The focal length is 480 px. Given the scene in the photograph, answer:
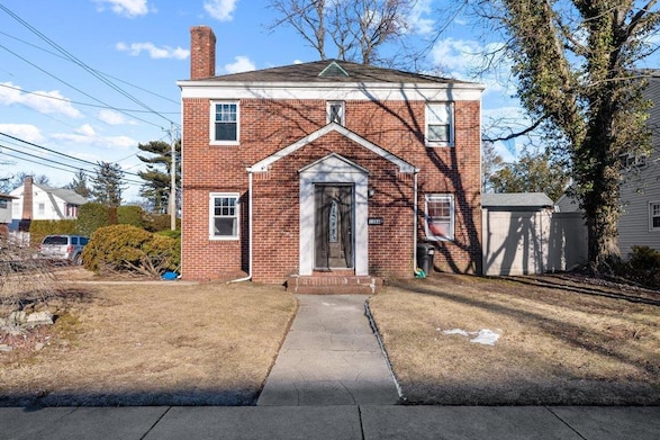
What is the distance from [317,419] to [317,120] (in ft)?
39.8

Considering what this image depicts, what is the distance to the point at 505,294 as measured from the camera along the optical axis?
440 inches

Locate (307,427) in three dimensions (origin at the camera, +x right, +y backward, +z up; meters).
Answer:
(-0.20, -4.33, -1.88)

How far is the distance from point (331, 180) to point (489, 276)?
6.27m

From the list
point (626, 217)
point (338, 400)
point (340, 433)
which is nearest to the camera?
point (340, 433)

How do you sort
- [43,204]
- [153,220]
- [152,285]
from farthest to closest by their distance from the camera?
1. [43,204]
2. [153,220]
3. [152,285]

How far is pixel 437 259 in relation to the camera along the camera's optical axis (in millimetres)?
15418

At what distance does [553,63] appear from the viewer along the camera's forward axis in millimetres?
13063

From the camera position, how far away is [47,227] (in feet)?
126

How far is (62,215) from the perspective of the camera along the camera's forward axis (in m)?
63.2

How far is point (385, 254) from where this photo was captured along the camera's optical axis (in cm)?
1340

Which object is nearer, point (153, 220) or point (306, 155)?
point (306, 155)

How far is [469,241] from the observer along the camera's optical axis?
1554cm

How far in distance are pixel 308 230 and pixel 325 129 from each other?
302 centimetres

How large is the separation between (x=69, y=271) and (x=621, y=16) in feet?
62.7

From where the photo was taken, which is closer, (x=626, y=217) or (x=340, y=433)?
(x=340, y=433)

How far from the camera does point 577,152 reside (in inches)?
551

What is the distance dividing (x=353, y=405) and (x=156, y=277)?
12092 millimetres

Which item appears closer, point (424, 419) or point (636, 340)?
point (424, 419)

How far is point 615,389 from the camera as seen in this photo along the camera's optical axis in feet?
17.2

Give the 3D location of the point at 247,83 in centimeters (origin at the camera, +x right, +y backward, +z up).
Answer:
(-263, -1532, 436)

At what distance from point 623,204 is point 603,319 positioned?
274 inches

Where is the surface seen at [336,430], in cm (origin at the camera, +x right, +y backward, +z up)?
(6, -426, -187)
